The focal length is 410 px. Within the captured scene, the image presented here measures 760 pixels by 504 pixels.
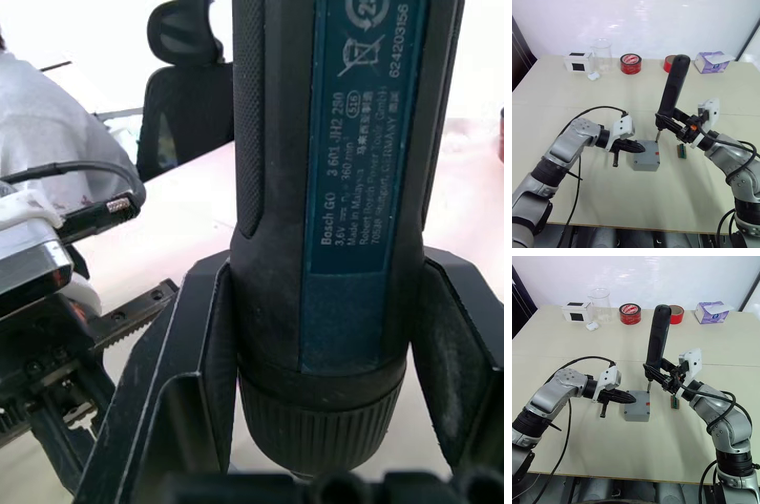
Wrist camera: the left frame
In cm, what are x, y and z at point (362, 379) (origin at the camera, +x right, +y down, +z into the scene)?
(2.1, 2.4, 7.8)

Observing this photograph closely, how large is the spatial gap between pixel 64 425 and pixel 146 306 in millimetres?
56

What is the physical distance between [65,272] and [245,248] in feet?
0.239

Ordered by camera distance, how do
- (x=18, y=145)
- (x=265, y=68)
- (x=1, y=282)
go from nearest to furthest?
(x=265, y=68), (x=1, y=282), (x=18, y=145)

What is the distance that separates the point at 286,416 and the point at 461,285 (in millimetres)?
43

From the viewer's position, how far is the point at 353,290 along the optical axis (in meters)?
0.071

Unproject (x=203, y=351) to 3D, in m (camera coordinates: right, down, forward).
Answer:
(-0.007, 0.015, 0.062)

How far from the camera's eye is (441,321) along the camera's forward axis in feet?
0.224

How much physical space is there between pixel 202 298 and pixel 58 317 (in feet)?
0.345

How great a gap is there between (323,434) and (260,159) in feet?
0.184

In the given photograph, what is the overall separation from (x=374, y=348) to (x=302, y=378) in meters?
0.015

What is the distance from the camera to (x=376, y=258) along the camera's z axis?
0.069 m

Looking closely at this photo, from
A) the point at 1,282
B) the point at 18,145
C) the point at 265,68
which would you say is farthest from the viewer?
the point at 18,145

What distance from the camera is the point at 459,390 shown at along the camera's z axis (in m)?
0.063

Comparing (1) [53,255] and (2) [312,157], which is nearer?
(2) [312,157]

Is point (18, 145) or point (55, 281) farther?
point (18, 145)

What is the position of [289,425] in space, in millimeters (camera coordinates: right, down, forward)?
(8, 36, 85)

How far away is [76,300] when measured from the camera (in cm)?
17.1

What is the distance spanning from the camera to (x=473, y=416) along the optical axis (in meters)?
0.059

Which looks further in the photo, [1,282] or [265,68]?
[1,282]

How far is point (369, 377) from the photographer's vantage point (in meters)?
0.078

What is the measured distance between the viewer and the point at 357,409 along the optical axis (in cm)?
8.0

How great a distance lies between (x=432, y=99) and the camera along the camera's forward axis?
60 millimetres
